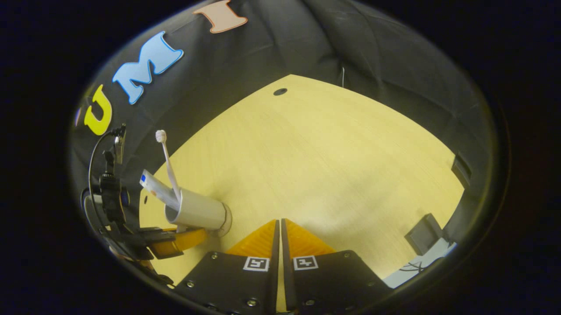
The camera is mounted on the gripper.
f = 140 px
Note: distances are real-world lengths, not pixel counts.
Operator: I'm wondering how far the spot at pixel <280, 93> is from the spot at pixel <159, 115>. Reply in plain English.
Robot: Straight-line distance, the spot at pixel <159, 115> to the spot at pixel <280, 93>: 51.9cm.
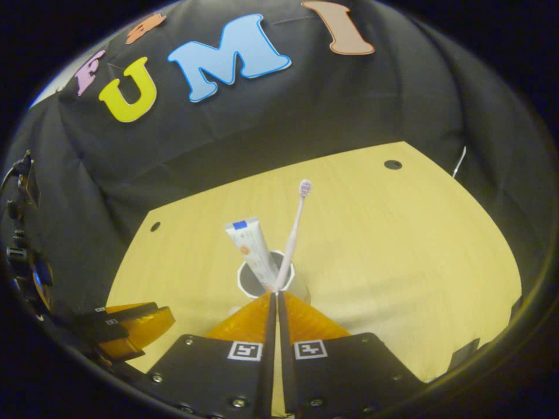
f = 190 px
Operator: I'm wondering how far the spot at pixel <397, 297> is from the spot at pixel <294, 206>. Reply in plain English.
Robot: Straight-line distance, the spot at pixel <294, 206> to the spot at pixel <397, 297>: 31.1cm.
